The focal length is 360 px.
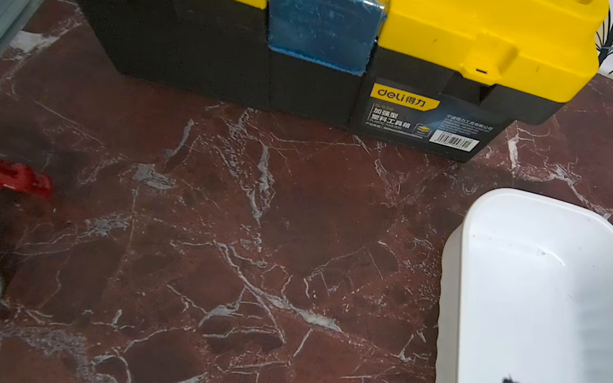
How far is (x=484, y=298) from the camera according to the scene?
299 millimetres

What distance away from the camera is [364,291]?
298mm

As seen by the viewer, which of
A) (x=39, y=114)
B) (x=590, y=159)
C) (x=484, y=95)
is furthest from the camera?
(x=590, y=159)

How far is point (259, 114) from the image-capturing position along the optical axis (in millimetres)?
347

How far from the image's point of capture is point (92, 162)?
0.32 meters

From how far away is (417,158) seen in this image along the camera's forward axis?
34.8 cm

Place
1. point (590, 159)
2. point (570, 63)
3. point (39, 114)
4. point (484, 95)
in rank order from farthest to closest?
point (590, 159)
point (39, 114)
point (484, 95)
point (570, 63)

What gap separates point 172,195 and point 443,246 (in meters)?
0.23

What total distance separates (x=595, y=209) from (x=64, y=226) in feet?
1.61

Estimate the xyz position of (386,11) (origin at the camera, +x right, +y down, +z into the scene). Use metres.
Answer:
(0.047, -0.096, 0.203)

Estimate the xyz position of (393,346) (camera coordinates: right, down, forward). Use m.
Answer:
(0.071, 0.117, 0.284)

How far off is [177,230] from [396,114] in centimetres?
19.4

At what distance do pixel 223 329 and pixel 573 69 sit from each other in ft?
0.95

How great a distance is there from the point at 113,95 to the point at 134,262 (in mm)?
137

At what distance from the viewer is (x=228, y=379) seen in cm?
26.9

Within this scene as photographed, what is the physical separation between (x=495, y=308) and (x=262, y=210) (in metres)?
0.22

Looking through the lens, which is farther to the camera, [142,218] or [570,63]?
[142,218]

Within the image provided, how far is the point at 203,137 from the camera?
33.4 cm

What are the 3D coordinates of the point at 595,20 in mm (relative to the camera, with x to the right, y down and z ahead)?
(169, -95, 186)

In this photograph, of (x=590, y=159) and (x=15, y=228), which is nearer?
(x=15, y=228)

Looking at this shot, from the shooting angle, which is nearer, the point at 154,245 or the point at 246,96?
the point at 154,245

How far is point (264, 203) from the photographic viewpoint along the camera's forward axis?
0.32 metres

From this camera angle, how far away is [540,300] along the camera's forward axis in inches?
11.92
